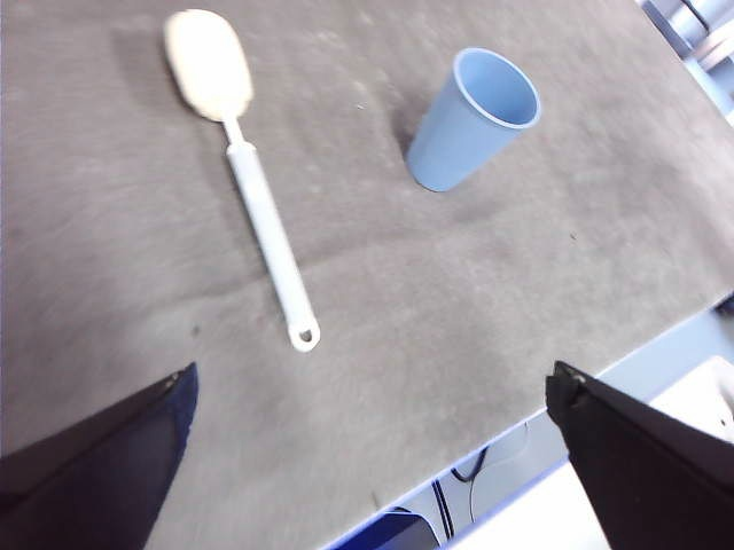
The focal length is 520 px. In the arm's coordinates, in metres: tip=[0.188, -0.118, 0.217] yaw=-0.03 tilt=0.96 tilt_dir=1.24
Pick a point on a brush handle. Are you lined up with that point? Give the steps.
Brush handle: at (304, 331)
Going straight down, the gripper lands at: (232, 499)
Offset right in the picture ≈ 0.033 m
Offset up in the picture ≈ 0.107 m
Picture right, in the arm's axes = (cos(yaw), sin(yaw)) = (cos(-0.03), sin(-0.03)) = (1.000, -0.030)
Picture up, in the arm's axes = (-sin(yaw), cos(yaw)) = (0.030, 1.000)
Move = offset right × picture right + offset up × picture up = 0.033 × (1.000, -0.030) + 0.107 × (0.030, 1.000) = (0.036, 0.106) m
New position = tip + move = (0.188, -0.118) + (0.036, 0.106) = (0.224, -0.012) m
Distance to move = √(0.036² + 0.106²) = 0.112 m
Lined up (within 0.02 m)? 0.112 ≥ 0.02, so no
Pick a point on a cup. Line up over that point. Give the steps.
Cup: at (493, 91)
Going straight down, the gripper lands at: (232, 499)
Offset right in the picture ≈ 0.155 m
Offset up in the picture ≈ 0.309 m
Picture right, in the arm's axes = (cos(yaw), sin(yaw)) = (cos(-0.03), sin(-0.03)) = (1.000, -0.030)
Picture up, in the arm's axes = (-sin(yaw), cos(yaw)) = (0.030, 1.000)
Move = offset right × picture right + offset up × picture up = 0.155 × (1.000, -0.030) + 0.309 × (0.030, 1.000) = (0.164, 0.304) m
New position = tip + move = (0.188, -0.118) + (0.164, 0.304) = (0.352, 0.186) m
Distance to move = √(0.164² + 0.304²) = 0.345 m
Lined up before moving (within 0.02 m)? 0.345 ≥ 0.02, so no
